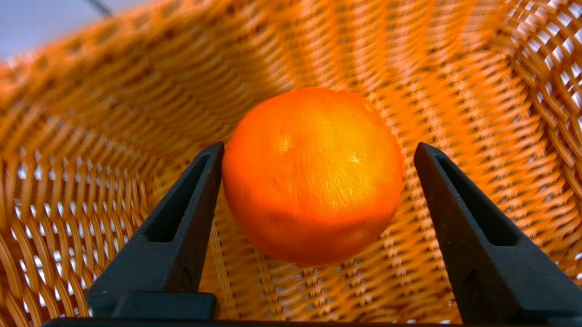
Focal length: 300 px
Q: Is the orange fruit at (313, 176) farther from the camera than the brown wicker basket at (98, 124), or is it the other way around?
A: The brown wicker basket
